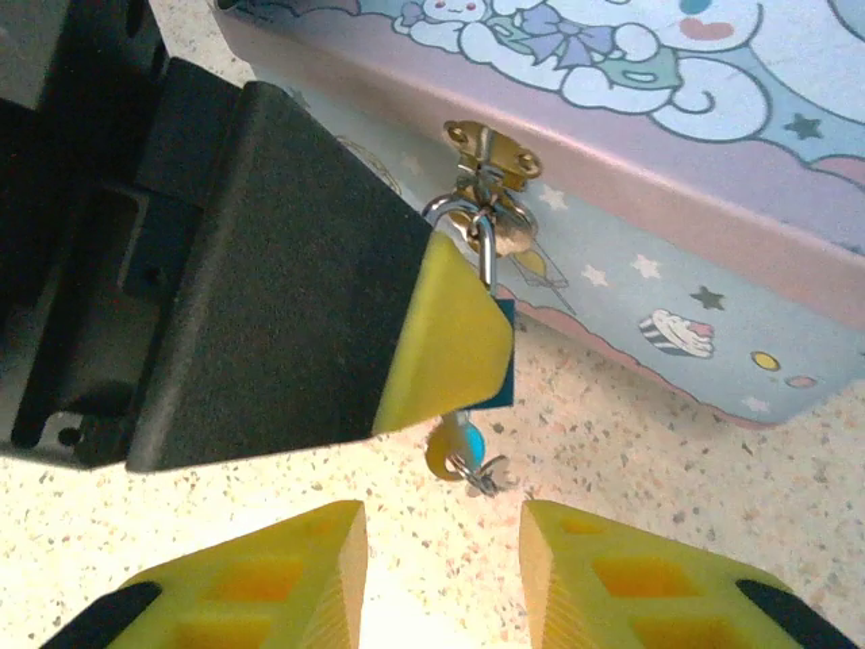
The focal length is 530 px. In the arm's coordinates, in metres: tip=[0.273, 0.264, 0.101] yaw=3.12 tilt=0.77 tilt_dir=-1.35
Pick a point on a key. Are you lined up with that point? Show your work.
Key: at (453, 444)
Spot straight below the gripper: (503, 505)
Gap right in the image: about -0.002 m
Gap up in the image: about 0.016 m
Image right, in the arm's axes = (cos(yaw), sin(yaw)) = (cos(3.12), sin(3.12)) = (-1.000, 0.022)
Image up, in the arm's axes = (-sin(yaw), cos(yaw)) = (-0.022, -1.000)
Move = gap right * image right + gap up * image up = -0.002 * (-1.000, 0.022) + 0.016 * (-0.022, -1.000) = (0.002, -0.016) m
Target = tip + move = (0.273, 0.264) + (0.002, -0.016) = (0.275, 0.248) m
Length of the move = sqrt(0.002^2 + (-0.016)^2) = 0.016 m
Lined up (within 0.02 m)? 0.016 < 0.02, so yes
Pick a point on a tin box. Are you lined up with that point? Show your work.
Tin box: at (703, 218)
Spot straight below the gripper: (503, 505)
Gap right in the image: about 0.047 m
Gap up in the image: about 0.049 m
Image right, in the arm's axes = (cos(yaw), sin(yaw)) = (cos(3.12), sin(3.12)) = (-1.000, 0.022)
Image up, in the arm's axes = (-sin(yaw), cos(yaw)) = (-0.022, -1.000)
Move = gap right * image right + gap up * image up = 0.047 * (-1.000, 0.022) + 0.049 * (-0.022, -1.000) = (-0.048, -0.048) m
Target = tip + move = (0.273, 0.264) + (-0.048, -0.048) = (0.225, 0.216) m
Length of the move = sqrt((-0.048)^2 + (-0.048)^2) = 0.068 m
Lined up (within 0.02 m)? 0.068 >= 0.02, so no
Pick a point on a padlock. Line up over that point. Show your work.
Padlock: at (476, 244)
Spot straight below the gripper: (503, 505)
Gap right in the image: about 0.006 m (measured in the arm's xy plane; from this camera angle, the point appears left of the landing spot)
Gap up in the image: about 0.061 m
Image right, in the arm's axes = (cos(yaw), sin(yaw)) = (cos(3.12), sin(3.12)) = (-1.000, 0.022)
Image up, in the arm's axes = (-sin(yaw), cos(yaw)) = (-0.022, -1.000)
Move = gap right * image right + gap up * image up = 0.006 * (-1.000, 0.022) + 0.061 * (-0.022, -1.000) = (-0.007, -0.061) m
Target = tip + move = (0.273, 0.264) + (-0.007, -0.061) = (0.266, 0.203) m
Length of the move = sqrt((-0.007)^2 + (-0.061)^2) = 0.061 m
Lined up already (within 0.02 m)? 0.061 >= 0.02, so no
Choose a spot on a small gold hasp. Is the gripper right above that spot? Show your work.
Small gold hasp: at (493, 148)
Spot straight below the gripper: (503, 505)
Gap right in the image: about 0.013 m
Gap up in the image: about 0.070 m
Image right, in the arm's axes = (cos(yaw), sin(yaw)) = (cos(3.12), sin(3.12)) = (-1.000, 0.022)
Image up, in the arm's axes = (-sin(yaw), cos(yaw)) = (-0.022, -1.000)
Move = gap right * image right + gap up * image up = 0.013 * (-1.000, 0.022) + 0.070 * (-0.022, -1.000) = (-0.015, -0.070) m
Target = tip + move = (0.273, 0.264) + (-0.015, -0.070) = (0.258, 0.194) m
Length of the move = sqrt((-0.015)^2 + (-0.070)^2) = 0.072 m
Lined up (within 0.02 m)? 0.072 >= 0.02, so no
